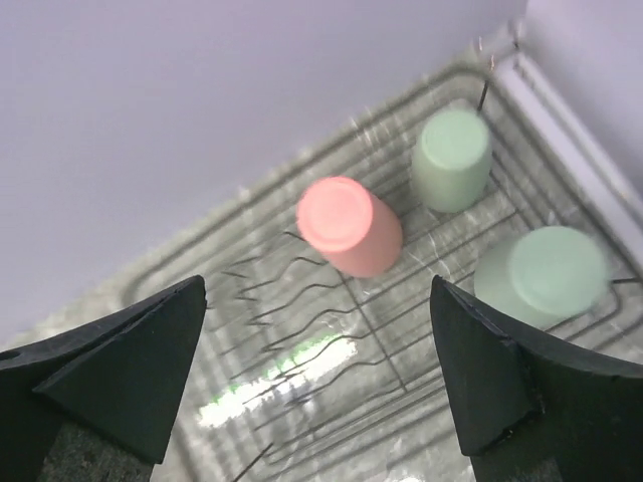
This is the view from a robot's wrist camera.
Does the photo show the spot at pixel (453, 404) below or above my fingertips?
Below.
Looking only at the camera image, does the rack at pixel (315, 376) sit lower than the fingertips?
Yes.
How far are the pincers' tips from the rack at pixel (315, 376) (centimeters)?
Around 32.7 centimetres.
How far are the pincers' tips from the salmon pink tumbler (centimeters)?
Around 16.0 centimetres.
